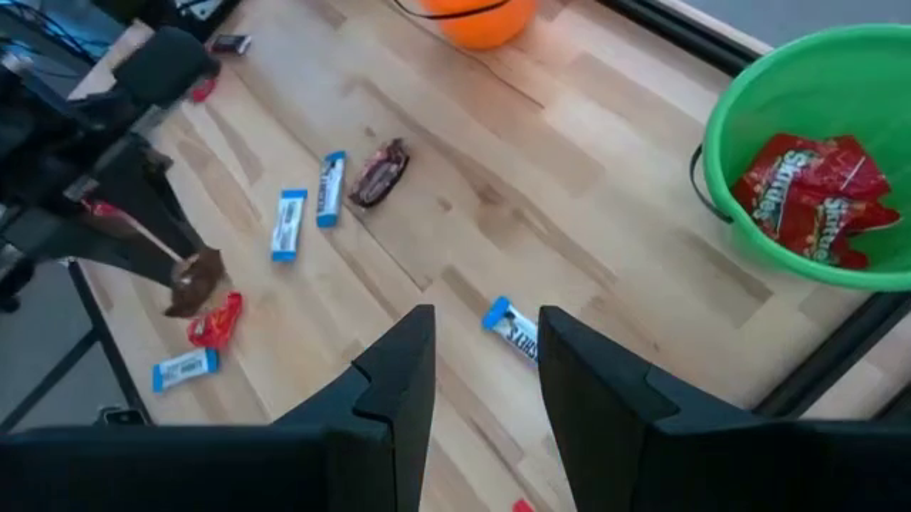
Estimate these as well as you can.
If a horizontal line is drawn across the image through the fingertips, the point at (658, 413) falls below it.
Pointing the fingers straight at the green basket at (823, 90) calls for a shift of 260 mm to the right and 50 mm up.
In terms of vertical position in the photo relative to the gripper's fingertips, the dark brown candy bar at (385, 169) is further up.
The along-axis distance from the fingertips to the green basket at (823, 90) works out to 259 mm.
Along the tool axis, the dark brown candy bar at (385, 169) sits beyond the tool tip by 438 mm.
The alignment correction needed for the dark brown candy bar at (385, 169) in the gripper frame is 90 mm to the left and 42 mm down.
